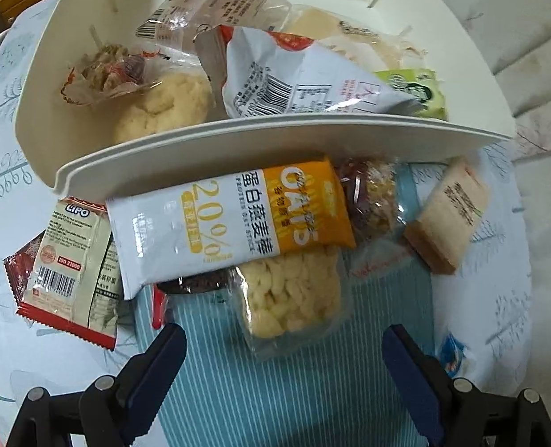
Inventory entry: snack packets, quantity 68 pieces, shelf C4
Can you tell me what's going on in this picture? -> A dark robot gripper hovers over wrapped snacks scattered on a patterned cloth, beside a pale bin holding more packets.
What's the depth to the orange-and-white oat bar @ x=234, y=220? -> ~12.8 centimeters
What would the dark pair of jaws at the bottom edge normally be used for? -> They are used to grasp and pick up objects.
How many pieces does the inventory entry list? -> 68 pieces
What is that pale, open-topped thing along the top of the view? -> A bin
Camera-to-tan cracker pack @ x=452, y=215 range? -> ~20.4 centimeters
